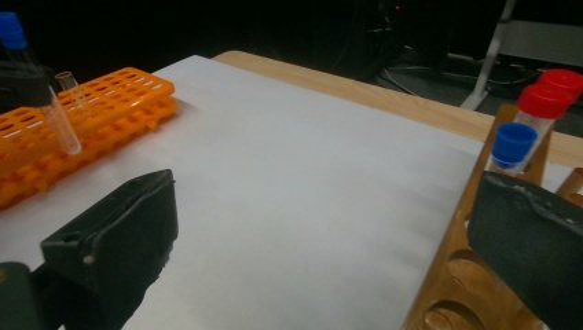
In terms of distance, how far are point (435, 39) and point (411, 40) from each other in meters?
0.323

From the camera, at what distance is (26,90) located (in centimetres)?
21.3

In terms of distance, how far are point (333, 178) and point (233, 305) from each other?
155 millimetres

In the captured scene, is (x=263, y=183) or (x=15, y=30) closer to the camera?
(x=15, y=30)

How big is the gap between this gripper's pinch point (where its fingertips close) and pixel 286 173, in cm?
20.7

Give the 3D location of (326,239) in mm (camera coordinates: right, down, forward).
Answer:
(30, 64, 253)

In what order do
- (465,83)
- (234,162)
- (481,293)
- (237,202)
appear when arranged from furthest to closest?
(465,83) → (234,162) → (237,202) → (481,293)

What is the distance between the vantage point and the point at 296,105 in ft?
1.399

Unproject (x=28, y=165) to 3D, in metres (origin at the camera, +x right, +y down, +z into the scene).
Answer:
(-0.286, 0.001, 0.322)

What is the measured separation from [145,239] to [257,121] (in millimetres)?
340

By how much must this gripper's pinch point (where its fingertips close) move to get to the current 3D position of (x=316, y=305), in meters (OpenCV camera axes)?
(0.010, 0.095, 0.100)

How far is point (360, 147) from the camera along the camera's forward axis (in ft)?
1.124

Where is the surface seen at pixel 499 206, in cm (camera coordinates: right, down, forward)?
(5.2, 1.0, 7.3)

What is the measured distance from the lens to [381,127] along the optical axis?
37.0 centimetres

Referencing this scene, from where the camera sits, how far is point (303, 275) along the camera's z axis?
0.231 m

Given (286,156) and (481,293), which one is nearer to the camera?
(481,293)

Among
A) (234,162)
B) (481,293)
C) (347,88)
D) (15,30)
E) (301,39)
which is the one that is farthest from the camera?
(301,39)

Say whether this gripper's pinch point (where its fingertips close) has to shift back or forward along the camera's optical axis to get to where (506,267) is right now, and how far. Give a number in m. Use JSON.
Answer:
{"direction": "back", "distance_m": 0.040}

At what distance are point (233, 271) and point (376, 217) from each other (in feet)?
0.430

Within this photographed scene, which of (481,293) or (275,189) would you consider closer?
(481,293)

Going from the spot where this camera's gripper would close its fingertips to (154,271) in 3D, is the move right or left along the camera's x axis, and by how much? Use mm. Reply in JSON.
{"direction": "left", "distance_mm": 43}

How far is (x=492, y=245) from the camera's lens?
7.6 cm

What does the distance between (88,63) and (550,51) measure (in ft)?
5.841

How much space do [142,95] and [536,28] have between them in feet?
5.188

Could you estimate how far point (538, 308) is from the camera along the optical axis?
0.066 metres

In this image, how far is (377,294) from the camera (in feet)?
0.705

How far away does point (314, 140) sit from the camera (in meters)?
0.360
